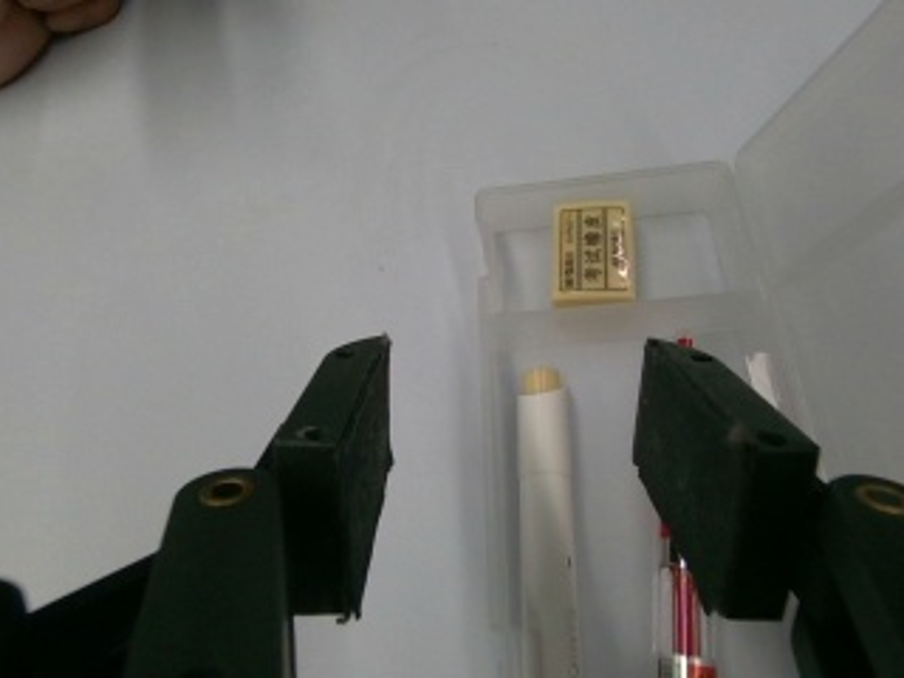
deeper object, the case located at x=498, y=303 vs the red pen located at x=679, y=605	case
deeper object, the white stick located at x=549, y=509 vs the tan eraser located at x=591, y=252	tan eraser
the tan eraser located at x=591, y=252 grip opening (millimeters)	20
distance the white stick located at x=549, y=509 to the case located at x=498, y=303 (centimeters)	6
